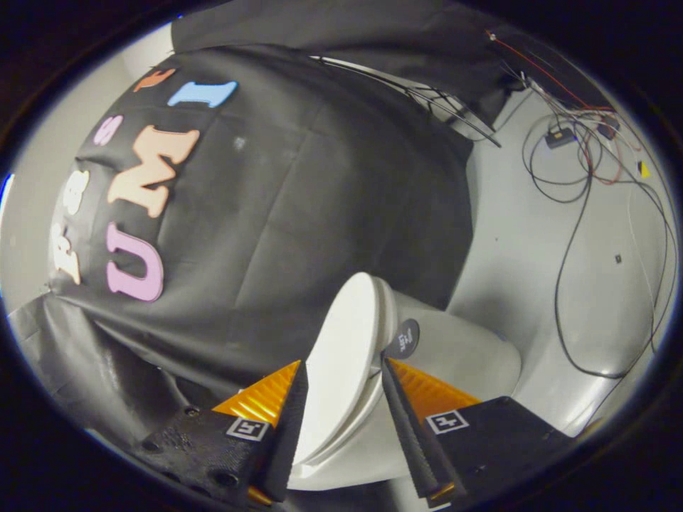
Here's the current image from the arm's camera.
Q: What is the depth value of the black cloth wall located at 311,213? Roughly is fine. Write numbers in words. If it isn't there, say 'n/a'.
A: Fifty-four centimetres
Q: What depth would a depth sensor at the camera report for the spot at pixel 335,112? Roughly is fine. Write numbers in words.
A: Fifty-three centimetres
